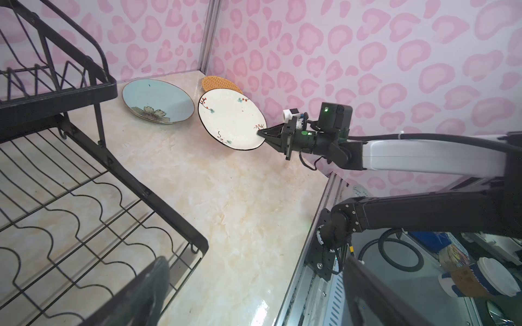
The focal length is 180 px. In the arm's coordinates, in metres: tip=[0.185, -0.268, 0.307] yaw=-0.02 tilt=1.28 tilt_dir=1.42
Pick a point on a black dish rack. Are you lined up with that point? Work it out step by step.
Black dish rack: pixel (73, 209)
Going straight down, the gripper lands: below the image
Offset right in the image ≈ -0.220 m
Offset up in the image ≈ 0.146 m
Image right, in the arm's axes = (cos(yaw), sin(yaw)) = (cos(-0.02), sin(-0.02)) = (1.000, -0.020)
Image up, in the arm's axes = (-sin(yaw), cos(yaw)) = (0.020, 1.000)
Move = offset right × image right + offset up × image up = -0.220 × (1.000, -0.020) + 0.146 × (0.020, 1.000) = (-0.217, 0.150) m
Target = tip + move = (0.185, -0.268) + (-0.217, 0.150) = (-0.032, -0.118) m
Length of the move = √((-0.217)² + 0.150²) = 0.264 m
Lined up (within 0.02 m)? 0.264 ≥ 0.02, so no
